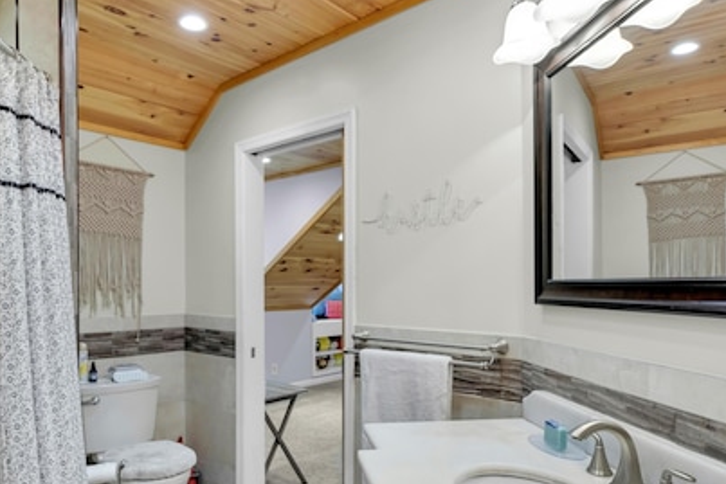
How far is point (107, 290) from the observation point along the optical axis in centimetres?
254

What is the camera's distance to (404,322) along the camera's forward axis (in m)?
1.87

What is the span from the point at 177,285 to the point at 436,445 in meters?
2.14

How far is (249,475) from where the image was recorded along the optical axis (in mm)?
2431

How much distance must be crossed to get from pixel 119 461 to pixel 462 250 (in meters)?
1.64

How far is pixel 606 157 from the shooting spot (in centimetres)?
125

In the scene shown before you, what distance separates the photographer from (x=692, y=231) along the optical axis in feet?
3.23

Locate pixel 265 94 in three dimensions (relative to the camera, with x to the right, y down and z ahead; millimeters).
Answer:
(-504, -747, 2489)

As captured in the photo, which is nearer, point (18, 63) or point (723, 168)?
point (723, 168)

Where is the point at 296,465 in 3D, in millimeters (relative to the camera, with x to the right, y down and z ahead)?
(-450, 1510, 3038)

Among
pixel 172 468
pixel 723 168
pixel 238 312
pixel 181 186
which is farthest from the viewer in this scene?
pixel 181 186

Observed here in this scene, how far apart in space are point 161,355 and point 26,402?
1.57 m

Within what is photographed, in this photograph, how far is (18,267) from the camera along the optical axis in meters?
1.25

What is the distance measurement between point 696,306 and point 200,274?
2452 mm

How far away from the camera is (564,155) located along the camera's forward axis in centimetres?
142

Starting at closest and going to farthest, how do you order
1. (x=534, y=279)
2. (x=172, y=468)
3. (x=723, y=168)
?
(x=723, y=168)
(x=534, y=279)
(x=172, y=468)

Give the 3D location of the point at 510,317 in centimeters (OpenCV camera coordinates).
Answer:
(50, 26, 159)

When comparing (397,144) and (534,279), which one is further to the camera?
(397,144)

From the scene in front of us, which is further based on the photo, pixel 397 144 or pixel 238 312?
pixel 238 312

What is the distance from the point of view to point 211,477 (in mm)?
2580

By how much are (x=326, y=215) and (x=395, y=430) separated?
2.77 metres

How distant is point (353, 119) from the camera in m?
2.08

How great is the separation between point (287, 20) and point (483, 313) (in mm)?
1507
